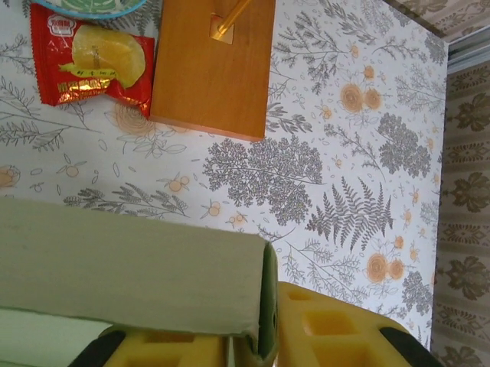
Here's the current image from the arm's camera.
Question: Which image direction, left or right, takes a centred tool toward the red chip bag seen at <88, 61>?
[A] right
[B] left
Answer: [B]

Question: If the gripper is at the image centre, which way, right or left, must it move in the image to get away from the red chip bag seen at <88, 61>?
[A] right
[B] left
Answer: [A]

